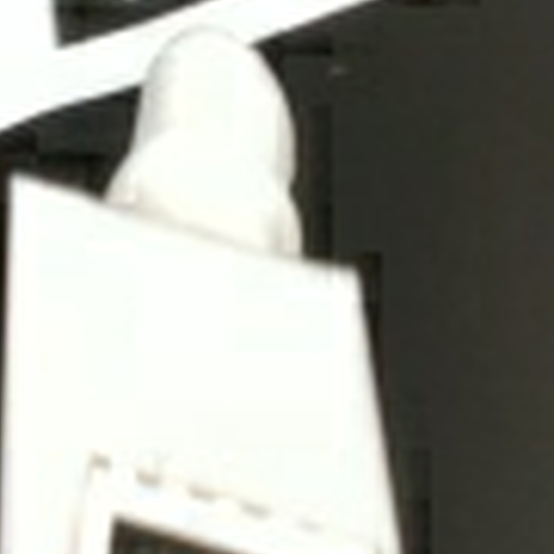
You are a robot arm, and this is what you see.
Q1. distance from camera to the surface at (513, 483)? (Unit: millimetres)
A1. 175 millimetres

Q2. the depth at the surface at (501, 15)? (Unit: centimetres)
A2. 22.2 centimetres

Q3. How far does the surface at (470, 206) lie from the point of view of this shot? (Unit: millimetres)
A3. 200 millimetres

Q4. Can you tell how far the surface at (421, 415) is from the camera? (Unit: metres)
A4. 0.180 metres

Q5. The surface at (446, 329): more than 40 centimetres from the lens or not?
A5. no

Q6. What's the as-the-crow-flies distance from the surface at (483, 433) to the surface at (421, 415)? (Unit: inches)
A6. 0.4 inches

